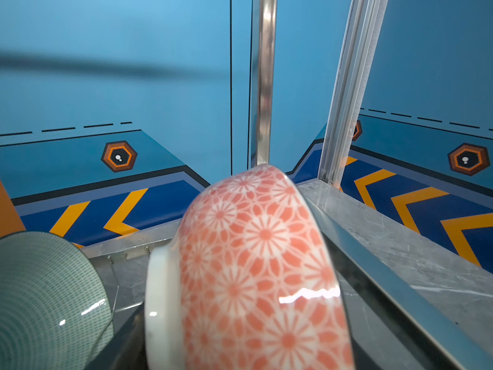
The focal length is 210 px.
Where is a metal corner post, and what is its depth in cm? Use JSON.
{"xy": [346, 97], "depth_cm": 45.1}
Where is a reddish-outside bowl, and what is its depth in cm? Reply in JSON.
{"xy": [249, 260], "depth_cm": 6.4}
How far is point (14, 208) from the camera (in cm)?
27.7
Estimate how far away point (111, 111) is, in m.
0.289
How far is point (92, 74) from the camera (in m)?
0.265
